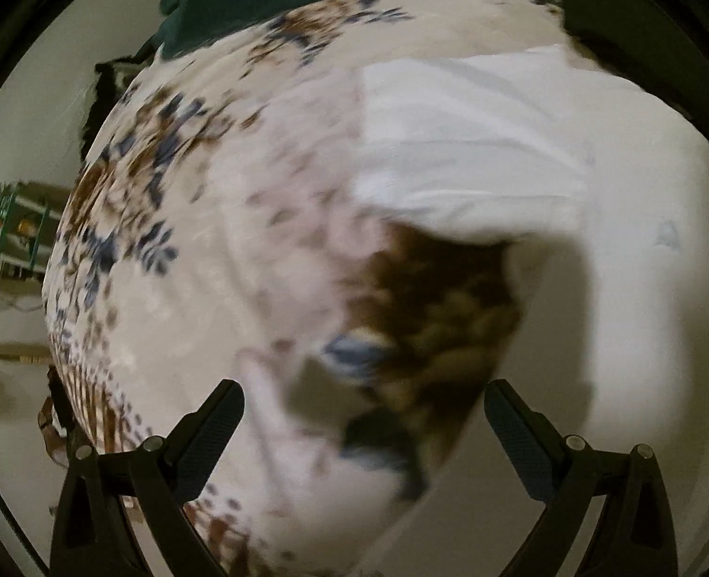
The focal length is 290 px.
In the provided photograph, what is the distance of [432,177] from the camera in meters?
0.161

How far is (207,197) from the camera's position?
0.689 ft

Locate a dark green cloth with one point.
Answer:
(205, 12)

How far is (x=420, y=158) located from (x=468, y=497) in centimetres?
20.1

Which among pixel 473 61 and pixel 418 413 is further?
pixel 473 61

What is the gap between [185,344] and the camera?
18.8cm

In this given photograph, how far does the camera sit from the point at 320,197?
178mm

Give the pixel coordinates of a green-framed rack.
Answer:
[17, 230]

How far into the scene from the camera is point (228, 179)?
207 millimetres

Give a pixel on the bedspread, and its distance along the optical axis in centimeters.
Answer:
(182, 269), 20.3 centimeters

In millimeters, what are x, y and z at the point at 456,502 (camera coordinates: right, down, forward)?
(54, 115, 117)

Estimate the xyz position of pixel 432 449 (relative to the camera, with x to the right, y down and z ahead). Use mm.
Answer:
(41, 85, 132)

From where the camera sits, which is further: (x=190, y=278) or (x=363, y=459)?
(x=190, y=278)

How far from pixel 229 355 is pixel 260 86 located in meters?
0.252

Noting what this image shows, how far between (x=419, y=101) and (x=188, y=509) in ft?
1.253

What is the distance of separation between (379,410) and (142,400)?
218 mm

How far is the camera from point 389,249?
159 mm

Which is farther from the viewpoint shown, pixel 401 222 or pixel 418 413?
pixel 401 222

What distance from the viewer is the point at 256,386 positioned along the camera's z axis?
6.52 inches

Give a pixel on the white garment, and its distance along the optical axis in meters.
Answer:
[465,135], 0.162 meters

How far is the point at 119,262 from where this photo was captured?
9.42 inches
